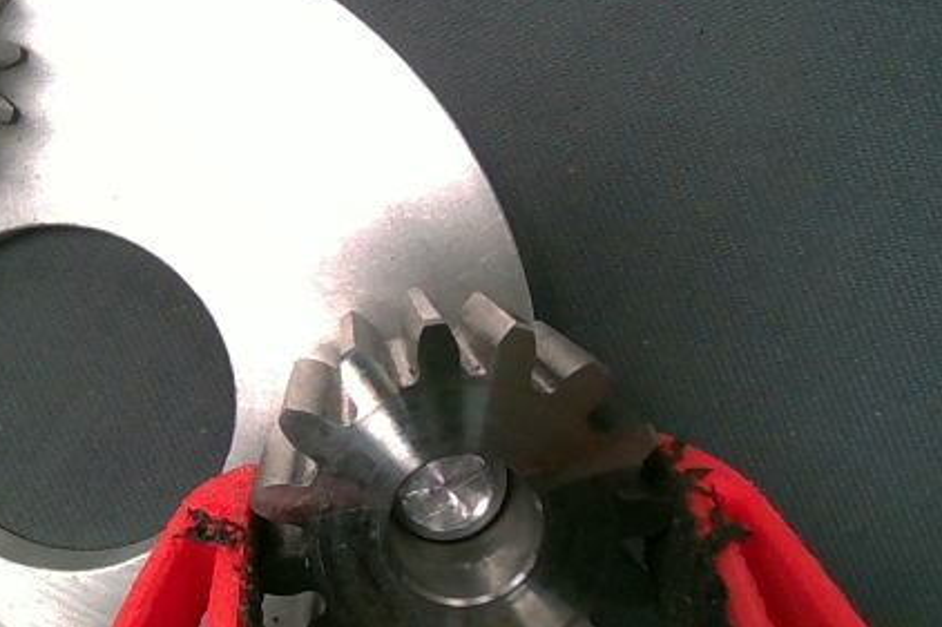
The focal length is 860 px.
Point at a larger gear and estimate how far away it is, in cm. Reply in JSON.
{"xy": [458, 512], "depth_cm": 8.8}
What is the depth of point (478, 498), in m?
0.088
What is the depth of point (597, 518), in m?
0.085
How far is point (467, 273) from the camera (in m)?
0.117
